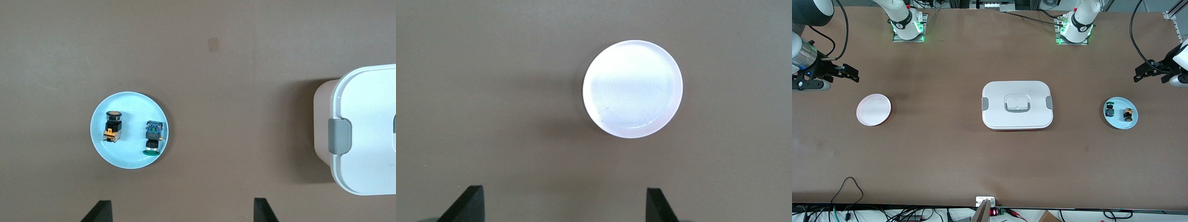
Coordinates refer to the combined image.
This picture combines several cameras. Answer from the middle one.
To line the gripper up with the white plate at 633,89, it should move 0.104 m right and 0.026 m up.
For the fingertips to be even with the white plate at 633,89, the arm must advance 0.360 m.
